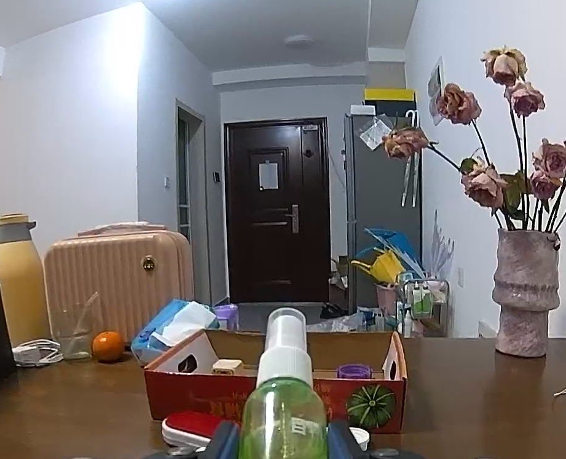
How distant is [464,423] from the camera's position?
508mm

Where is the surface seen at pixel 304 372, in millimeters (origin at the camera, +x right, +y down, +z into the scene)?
(7, 49, 151)

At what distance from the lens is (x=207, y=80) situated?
4.83 m

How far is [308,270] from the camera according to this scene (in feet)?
17.07

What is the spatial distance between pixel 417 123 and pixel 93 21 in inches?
103.06

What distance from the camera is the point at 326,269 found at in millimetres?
5183

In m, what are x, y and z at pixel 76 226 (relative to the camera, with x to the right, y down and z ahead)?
(-1.511, -0.072, 3.142)

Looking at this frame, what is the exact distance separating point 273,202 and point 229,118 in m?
1.13

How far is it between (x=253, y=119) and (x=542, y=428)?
505.3 cm

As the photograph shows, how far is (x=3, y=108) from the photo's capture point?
3258 millimetres

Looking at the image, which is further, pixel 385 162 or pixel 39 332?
pixel 385 162

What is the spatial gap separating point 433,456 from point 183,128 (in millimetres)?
4211

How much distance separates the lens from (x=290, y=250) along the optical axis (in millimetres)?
5232

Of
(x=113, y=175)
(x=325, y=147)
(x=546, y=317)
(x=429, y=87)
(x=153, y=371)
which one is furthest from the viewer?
(x=325, y=147)

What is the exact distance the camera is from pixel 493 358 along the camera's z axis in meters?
0.77

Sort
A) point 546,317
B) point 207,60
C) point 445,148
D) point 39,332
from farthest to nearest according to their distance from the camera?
point 207,60 → point 445,148 → point 39,332 → point 546,317

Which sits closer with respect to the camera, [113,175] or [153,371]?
[153,371]

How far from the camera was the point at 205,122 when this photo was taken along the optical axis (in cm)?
468.3

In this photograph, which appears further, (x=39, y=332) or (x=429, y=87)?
(x=429, y=87)

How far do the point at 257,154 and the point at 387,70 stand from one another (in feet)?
6.29

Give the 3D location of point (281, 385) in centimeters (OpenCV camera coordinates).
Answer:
(0.0, 5.0, 14.0)

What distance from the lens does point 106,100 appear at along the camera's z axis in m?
3.13

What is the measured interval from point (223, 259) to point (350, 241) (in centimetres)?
213.9
